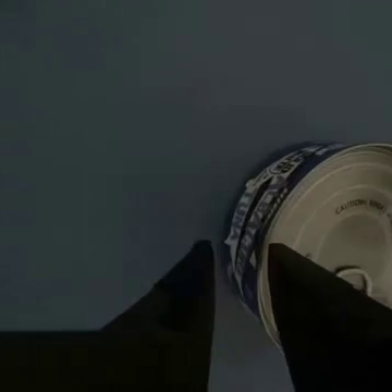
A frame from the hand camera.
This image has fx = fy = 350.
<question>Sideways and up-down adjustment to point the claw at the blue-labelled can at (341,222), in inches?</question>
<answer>1.4 in to the right; 0.2 in up</answer>
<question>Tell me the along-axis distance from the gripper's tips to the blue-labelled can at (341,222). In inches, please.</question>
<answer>0.7 in</answer>
